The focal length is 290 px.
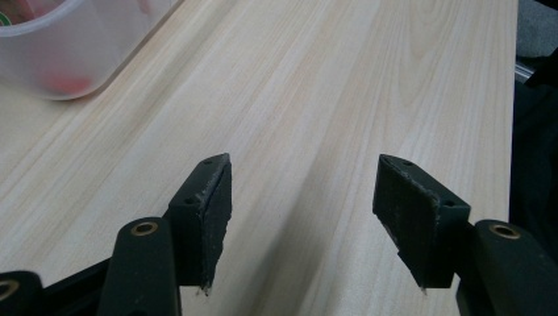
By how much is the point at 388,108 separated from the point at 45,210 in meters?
0.179

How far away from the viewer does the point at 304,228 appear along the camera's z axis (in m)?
0.133

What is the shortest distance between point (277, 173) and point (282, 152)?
0.012 metres

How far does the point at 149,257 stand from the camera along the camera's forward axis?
2.28 inches

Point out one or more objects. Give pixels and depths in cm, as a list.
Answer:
- bin (59, 45): 10.8 cm

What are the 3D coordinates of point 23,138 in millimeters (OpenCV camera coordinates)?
(-118, -9, 131)

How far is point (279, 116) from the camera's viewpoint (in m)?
0.156

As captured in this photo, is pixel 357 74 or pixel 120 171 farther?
pixel 357 74

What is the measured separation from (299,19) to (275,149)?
0.099m

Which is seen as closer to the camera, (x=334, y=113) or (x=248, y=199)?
(x=248, y=199)

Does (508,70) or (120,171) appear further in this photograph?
(508,70)

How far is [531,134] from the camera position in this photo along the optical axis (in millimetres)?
247

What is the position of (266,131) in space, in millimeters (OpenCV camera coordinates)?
(-7, -14, 151)

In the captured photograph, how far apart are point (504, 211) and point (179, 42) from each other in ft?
0.669

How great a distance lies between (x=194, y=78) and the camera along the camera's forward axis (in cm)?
15.9

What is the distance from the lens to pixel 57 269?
112 mm

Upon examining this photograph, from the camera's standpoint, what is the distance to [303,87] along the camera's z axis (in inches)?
6.56

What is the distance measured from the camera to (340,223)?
13.6cm
